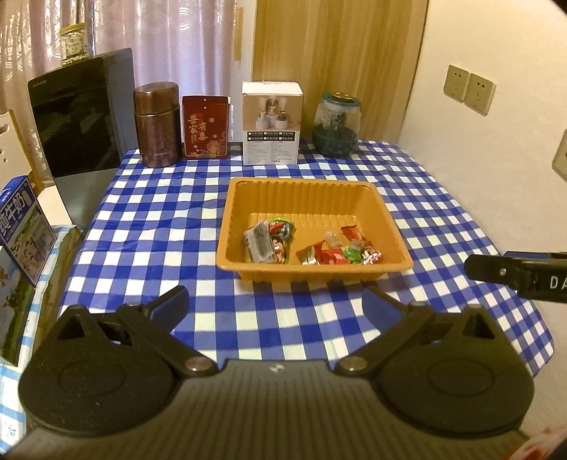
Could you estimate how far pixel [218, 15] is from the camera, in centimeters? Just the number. 104.2
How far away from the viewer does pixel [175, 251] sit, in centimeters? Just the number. 40.7
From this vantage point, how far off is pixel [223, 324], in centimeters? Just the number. 32.5
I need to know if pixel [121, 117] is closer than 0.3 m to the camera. No
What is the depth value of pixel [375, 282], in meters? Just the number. 0.393
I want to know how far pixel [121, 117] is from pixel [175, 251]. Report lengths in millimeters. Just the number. 625
